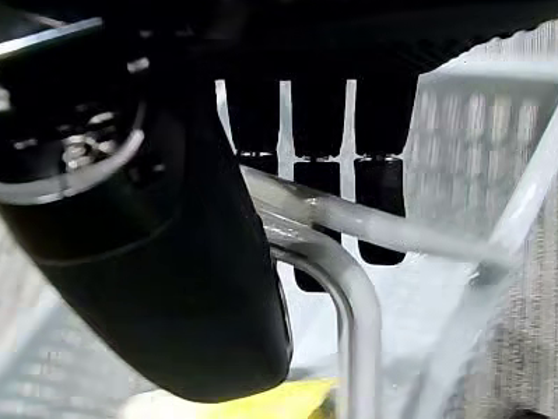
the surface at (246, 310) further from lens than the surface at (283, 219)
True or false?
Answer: false
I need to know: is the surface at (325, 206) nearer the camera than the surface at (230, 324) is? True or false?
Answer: false
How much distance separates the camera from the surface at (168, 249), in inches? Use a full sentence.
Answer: Seen from the camera, the surface at (168, 249) lies at a depth of 2.5 inches.
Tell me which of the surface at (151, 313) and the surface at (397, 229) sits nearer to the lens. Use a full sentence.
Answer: Checking the surface at (151, 313) against the surface at (397, 229), the one with less depth is the surface at (151, 313).
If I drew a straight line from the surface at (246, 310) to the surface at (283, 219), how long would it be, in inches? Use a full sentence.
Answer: The distance of the surface at (246, 310) from the surface at (283, 219) is about 1.5 inches.
